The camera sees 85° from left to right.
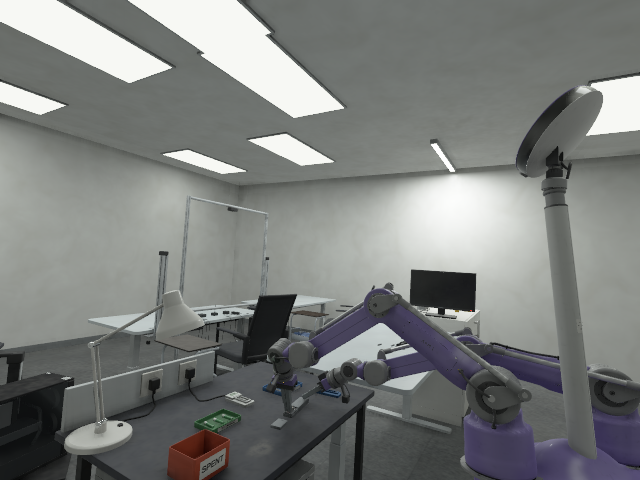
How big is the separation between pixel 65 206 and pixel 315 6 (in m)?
4.131

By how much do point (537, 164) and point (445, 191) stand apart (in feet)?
14.109

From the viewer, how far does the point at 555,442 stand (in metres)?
0.825

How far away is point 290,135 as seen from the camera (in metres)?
3.964

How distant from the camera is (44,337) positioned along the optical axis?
4240 mm

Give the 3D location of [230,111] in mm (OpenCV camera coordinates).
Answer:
(-886, -1272, 3440)

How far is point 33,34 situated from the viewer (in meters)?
2.327

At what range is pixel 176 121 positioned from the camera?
3.787 metres

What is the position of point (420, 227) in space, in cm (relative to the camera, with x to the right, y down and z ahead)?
(149.0, -18.5, 515.1)

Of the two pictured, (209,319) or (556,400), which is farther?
(556,400)

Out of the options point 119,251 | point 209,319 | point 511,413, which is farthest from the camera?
point 119,251

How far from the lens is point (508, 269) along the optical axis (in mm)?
4532

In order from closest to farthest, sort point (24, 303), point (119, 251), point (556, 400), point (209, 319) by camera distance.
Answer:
point (209, 319) → point (556, 400) → point (24, 303) → point (119, 251)

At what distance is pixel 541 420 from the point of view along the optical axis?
3.038 metres

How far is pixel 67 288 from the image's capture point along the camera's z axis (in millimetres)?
4443

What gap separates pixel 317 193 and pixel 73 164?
3.532 metres

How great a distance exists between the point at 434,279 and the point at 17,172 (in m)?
4.710

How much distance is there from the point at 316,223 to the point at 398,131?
2672mm

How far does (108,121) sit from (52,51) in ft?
4.636

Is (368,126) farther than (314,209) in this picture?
No

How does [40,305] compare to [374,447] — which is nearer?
[374,447]

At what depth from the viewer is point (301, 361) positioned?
1085mm

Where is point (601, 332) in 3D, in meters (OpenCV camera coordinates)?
(3.247, 1.067, 4.009)
